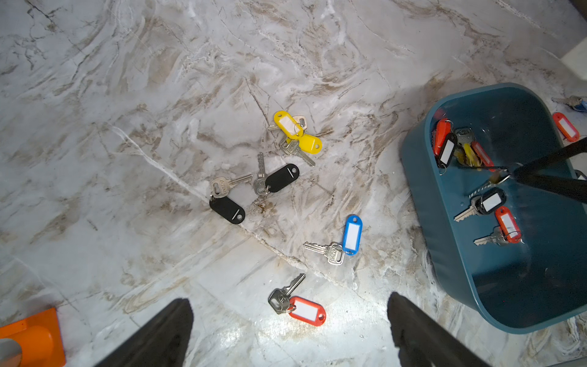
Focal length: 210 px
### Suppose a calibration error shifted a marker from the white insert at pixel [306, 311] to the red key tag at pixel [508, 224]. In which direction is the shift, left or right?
right

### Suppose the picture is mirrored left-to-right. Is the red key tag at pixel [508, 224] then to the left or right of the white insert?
left

